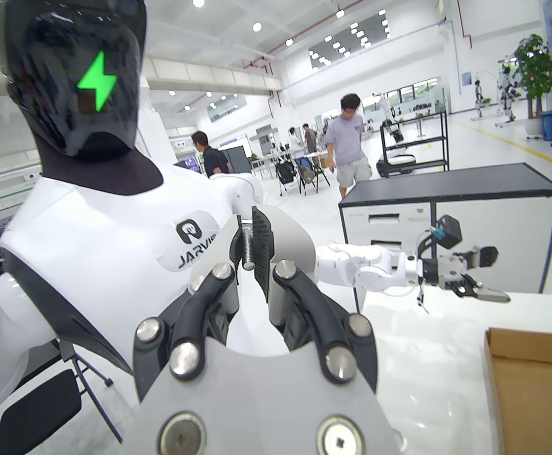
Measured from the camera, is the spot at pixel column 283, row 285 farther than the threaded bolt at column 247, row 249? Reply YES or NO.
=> NO
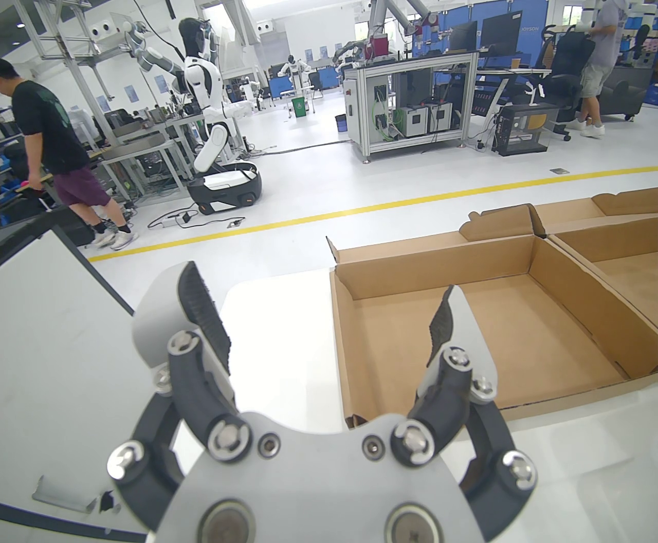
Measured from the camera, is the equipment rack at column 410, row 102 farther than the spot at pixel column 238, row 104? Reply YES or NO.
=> YES
